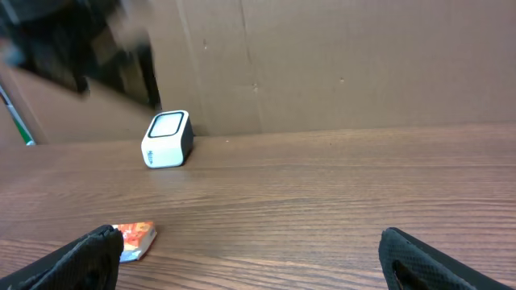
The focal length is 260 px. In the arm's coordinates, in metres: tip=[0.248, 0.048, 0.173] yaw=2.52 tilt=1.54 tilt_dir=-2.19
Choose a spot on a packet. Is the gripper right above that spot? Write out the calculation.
Packet: pixel (132, 240)
Spot straight below the gripper: below the picture
Gap right in the picture ≈ -0.186 m
Gap up in the picture ≈ 0.176 m
Picture right, in the arm's axes = (cos(yaw), sin(yaw)) = (cos(2.52), sin(2.52)) = (-0.813, 0.582)
Picture up, in the arm's axes = (-sin(yaw), cos(yaw)) = (-0.582, -0.813)
Move = gap right × picture right + gap up × picture up = -0.186 × (-0.813, 0.582) + 0.176 × (-0.582, -0.813) = (0.049, -0.251) m
New position = tip + move = (0.248, 0.048) + (0.049, -0.251) = (0.297, -0.203) m
Length of the move = √(0.049² + (-0.251)²) = 0.256 m
Lined up (within 0.02 m)? 0.256 ≥ 0.02, so no
